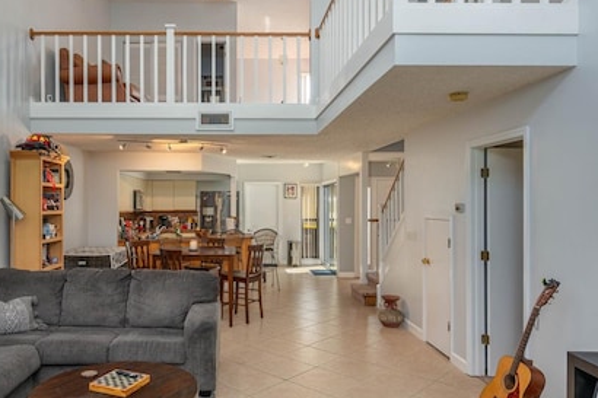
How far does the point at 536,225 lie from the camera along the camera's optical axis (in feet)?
10.7

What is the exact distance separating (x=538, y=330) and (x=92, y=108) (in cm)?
484

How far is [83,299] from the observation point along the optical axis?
3650 mm

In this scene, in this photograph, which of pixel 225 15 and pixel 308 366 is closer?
pixel 308 366

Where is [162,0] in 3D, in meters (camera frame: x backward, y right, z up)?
(-8.73, -2.73, 3.94)

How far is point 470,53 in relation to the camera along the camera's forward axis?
2752 mm

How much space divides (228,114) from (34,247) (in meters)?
2.61

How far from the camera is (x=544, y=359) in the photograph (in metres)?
3.17

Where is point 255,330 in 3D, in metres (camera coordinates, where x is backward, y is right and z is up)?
(-5.24, -0.52, -1.54)

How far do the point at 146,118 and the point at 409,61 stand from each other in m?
3.51

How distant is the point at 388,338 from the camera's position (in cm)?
512

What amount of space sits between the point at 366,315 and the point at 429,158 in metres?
2.38

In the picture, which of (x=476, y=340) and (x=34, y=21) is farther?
(x=34, y=21)

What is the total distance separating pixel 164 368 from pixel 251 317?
3.28 meters

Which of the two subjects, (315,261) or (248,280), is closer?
(248,280)

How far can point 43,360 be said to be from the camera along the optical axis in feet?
10.1

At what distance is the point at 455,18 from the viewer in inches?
106

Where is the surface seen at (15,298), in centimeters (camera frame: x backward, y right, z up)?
(-352, -241, -84)

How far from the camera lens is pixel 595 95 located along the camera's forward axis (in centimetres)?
269

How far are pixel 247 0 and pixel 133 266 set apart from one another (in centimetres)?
584

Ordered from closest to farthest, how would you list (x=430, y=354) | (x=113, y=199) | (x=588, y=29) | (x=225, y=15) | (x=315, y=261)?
1. (x=588, y=29)
2. (x=430, y=354)
3. (x=113, y=199)
4. (x=225, y=15)
5. (x=315, y=261)

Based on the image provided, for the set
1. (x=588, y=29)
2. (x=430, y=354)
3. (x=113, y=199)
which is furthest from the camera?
(x=113, y=199)

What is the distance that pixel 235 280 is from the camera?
19.1 feet
